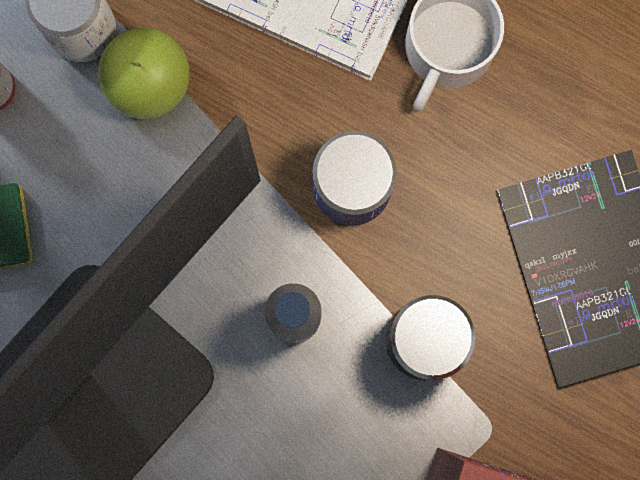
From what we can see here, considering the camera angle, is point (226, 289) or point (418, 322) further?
point (226, 289)

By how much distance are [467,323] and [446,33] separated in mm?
298

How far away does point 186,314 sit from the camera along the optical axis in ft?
5.05

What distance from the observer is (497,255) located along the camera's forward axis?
154.5 centimetres

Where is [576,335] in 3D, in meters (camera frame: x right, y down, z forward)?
(0.238, 0.089, 1.527)

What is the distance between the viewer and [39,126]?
155.4cm

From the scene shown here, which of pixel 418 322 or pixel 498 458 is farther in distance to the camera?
pixel 498 458

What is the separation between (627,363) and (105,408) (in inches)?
19.11

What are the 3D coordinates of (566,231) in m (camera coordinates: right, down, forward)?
(0.230, -0.008, 1.535)

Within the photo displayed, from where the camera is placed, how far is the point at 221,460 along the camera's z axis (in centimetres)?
152.7

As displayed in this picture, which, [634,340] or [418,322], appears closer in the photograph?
[418,322]

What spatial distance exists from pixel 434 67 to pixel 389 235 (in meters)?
0.17

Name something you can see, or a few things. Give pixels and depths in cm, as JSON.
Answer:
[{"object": "mug", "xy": [452, 42], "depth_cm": 155.8}]

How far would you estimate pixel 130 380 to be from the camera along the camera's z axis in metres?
1.52

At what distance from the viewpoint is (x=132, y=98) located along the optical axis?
1488 mm

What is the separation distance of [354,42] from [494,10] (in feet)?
0.44

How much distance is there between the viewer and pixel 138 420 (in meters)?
1.52

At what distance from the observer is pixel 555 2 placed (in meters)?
1.57
